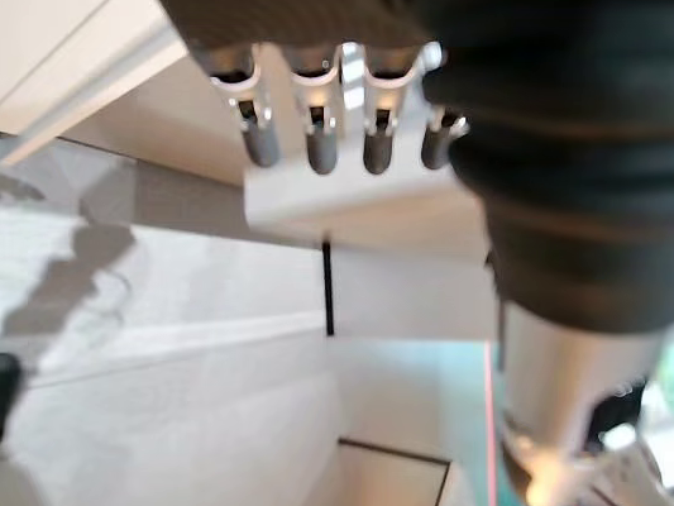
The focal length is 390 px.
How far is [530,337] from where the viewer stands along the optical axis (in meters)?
0.086

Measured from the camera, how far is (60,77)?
1.500ft

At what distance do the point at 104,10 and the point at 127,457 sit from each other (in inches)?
25.17

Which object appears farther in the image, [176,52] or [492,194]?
[176,52]

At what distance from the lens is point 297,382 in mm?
949

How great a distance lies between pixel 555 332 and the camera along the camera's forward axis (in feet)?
0.255

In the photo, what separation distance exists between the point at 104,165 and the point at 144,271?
0.190 meters

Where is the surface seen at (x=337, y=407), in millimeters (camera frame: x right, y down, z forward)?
(0, 412, 1025)

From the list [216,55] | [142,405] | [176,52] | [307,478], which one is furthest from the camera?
[307,478]

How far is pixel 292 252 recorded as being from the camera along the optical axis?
1.005 m

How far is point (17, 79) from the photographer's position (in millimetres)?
458

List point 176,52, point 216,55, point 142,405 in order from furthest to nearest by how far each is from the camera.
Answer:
point 142,405 > point 176,52 > point 216,55

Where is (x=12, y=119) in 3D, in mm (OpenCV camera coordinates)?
(-416, -169, 547)

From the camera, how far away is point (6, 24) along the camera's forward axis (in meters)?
0.379

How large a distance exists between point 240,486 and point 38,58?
77.6 cm

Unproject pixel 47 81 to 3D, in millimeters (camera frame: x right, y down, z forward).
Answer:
(-312, -184, 463)

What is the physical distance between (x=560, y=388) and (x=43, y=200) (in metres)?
0.750

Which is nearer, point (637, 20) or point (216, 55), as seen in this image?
point (637, 20)

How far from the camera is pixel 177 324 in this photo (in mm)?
763

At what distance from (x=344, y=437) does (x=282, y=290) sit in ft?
1.428

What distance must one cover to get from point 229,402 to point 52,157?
0.531 metres

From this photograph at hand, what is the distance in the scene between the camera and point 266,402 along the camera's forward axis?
87.8 centimetres

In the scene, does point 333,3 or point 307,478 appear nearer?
point 333,3
